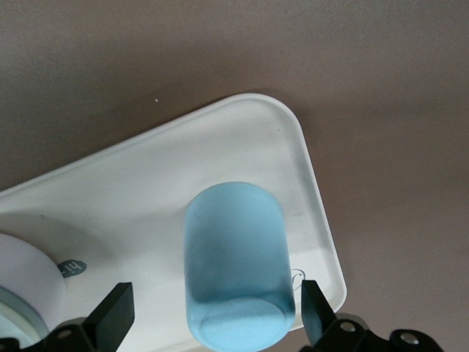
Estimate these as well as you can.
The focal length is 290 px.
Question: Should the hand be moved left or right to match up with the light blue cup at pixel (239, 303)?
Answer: Right.

